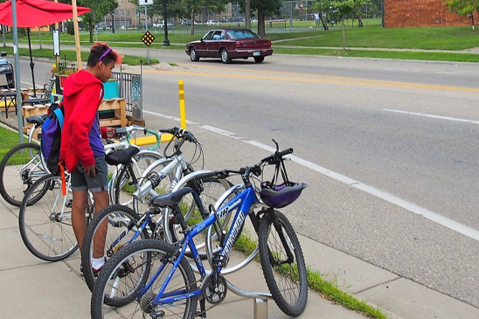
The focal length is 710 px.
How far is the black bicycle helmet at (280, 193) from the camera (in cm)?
452.3
